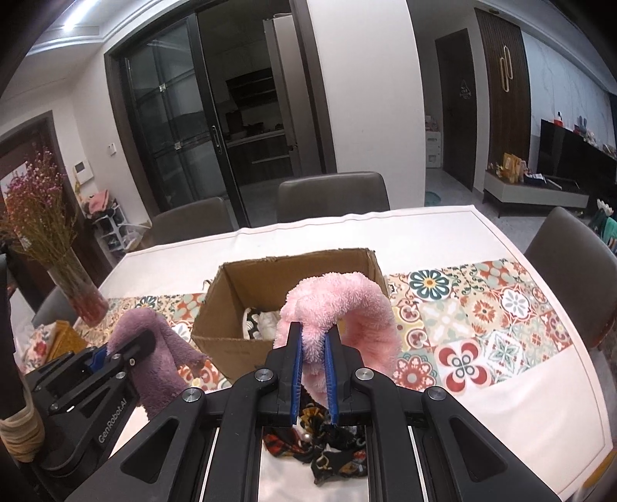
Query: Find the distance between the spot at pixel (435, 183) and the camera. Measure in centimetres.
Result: The spot at pixel (435, 183) sits about 271.9 centimetres away.
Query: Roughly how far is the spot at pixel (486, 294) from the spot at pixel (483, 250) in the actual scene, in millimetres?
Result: Best guess: 164 millimetres.
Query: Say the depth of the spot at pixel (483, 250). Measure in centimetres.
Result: Roughly 50.7 centimetres from the viewpoint.
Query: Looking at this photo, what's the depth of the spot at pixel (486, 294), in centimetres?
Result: That's 40.4 centimetres.
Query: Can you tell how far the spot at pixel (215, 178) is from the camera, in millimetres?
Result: It's about 1630 millimetres away.
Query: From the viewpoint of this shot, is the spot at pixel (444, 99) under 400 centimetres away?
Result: yes
